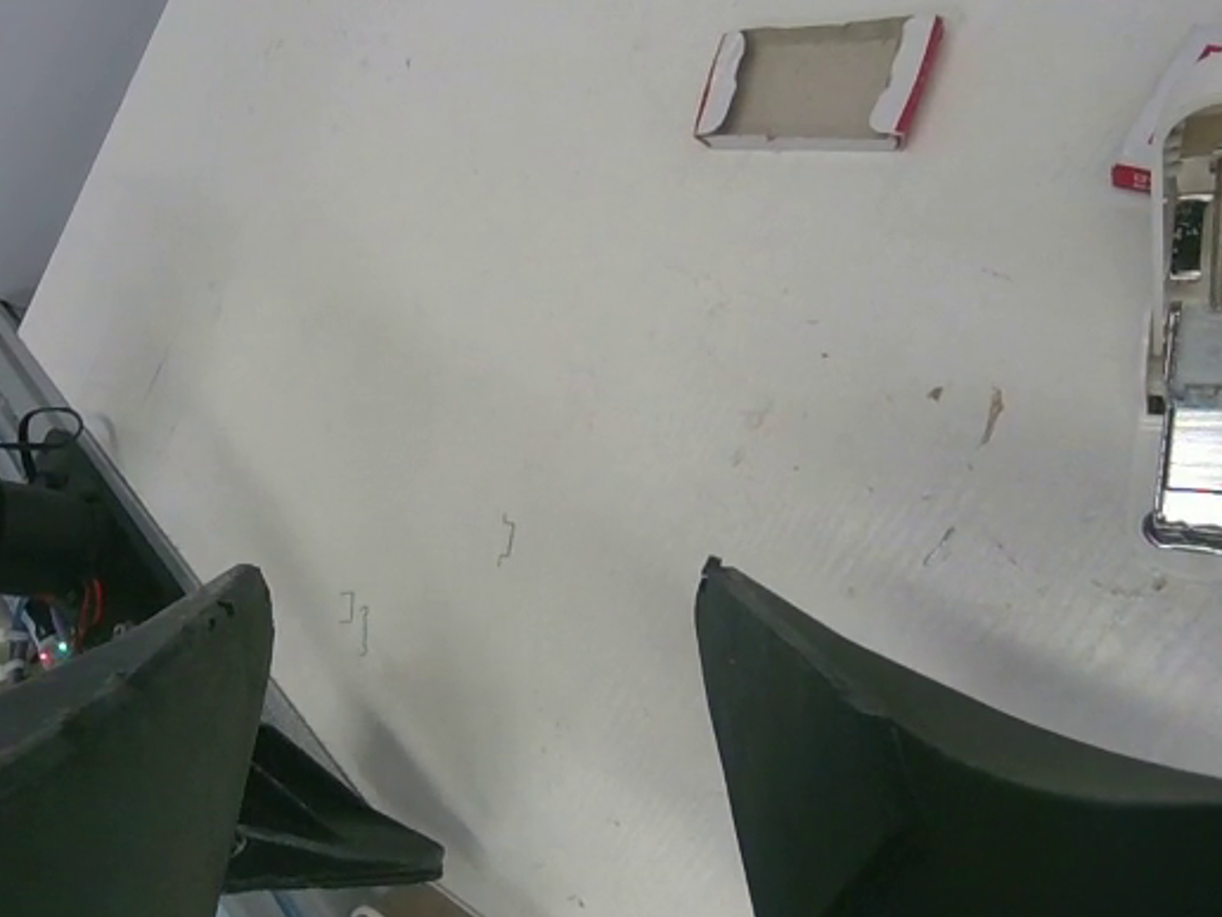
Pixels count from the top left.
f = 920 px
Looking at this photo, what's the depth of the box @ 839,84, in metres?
approx. 0.295 m

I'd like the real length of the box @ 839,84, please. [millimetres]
approx. 73 mm

